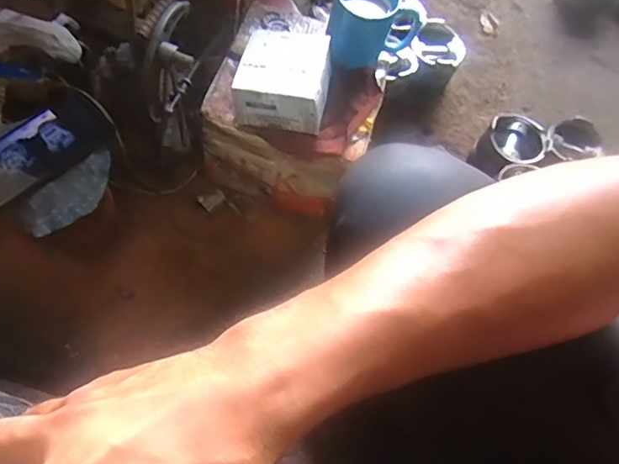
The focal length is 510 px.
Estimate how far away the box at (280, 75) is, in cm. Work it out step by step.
Opposite edges: (280, 30), (281, 129)
Real size ≈ 12.3 cm
Size in the image = √((281 − 280)² + (129 − 30)²) = 99 px
Distance from the camera = focal length × real size ÷ size in the image = 510 × 12.3 ÷ 99 = 63.4 cm
